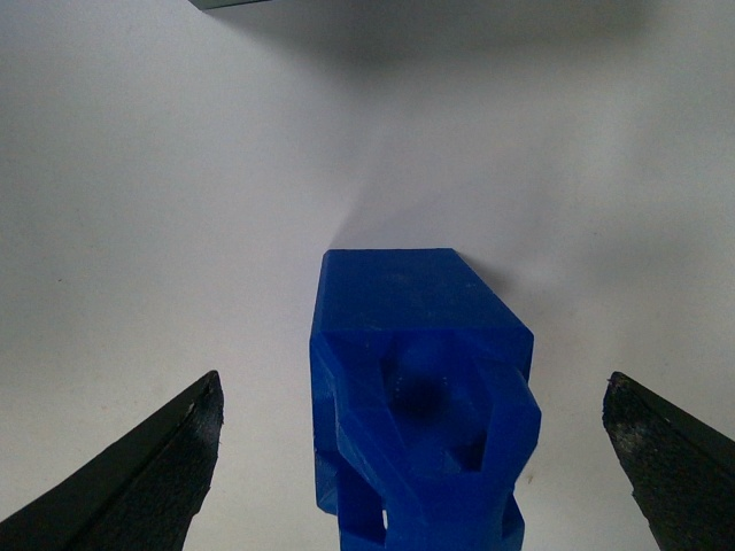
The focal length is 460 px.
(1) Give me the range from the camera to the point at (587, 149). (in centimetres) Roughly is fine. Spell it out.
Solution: fifteen centimetres
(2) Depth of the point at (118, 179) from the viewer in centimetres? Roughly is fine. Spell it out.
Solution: fourteen centimetres
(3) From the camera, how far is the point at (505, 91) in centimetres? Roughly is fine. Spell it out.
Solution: fourteen centimetres
